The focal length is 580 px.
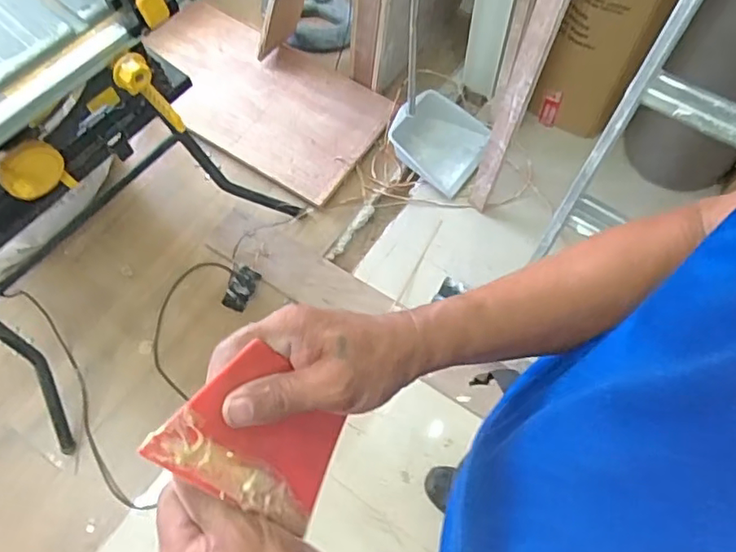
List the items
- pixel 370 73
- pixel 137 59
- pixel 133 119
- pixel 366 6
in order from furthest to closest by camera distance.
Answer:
1. pixel 370 73
2. pixel 366 6
3. pixel 133 119
4. pixel 137 59

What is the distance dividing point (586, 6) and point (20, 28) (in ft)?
3.722

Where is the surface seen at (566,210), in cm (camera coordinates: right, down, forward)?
(36.5, -12.1, 107.0)

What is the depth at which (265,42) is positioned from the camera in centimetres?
176.6

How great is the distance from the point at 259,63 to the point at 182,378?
0.972 metres

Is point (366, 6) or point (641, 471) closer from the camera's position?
point (641, 471)

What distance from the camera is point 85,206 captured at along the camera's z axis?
5.159ft

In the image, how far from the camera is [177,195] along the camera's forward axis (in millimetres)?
1689

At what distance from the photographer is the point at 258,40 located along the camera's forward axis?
176.8cm

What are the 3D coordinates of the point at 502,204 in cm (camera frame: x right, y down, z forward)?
(37.1, -19.7, 159.6)

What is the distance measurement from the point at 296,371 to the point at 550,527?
0.156m

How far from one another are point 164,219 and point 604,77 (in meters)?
1.274

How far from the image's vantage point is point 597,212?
1.101 m

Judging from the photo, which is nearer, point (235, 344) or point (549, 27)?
point (235, 344)

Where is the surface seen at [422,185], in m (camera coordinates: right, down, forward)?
(0.153, -0.257, 1.637)

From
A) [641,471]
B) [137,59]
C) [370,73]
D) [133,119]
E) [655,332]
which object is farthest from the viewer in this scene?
[370,73]

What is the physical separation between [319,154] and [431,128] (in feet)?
1.096

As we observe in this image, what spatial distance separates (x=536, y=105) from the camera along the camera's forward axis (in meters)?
1.686

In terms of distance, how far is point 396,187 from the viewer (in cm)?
164.0

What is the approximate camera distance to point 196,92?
1797 mm

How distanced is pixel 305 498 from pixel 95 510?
120.2 centimetres

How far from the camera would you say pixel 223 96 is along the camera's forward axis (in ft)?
5.768

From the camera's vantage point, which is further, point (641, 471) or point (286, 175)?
point (286, 175)
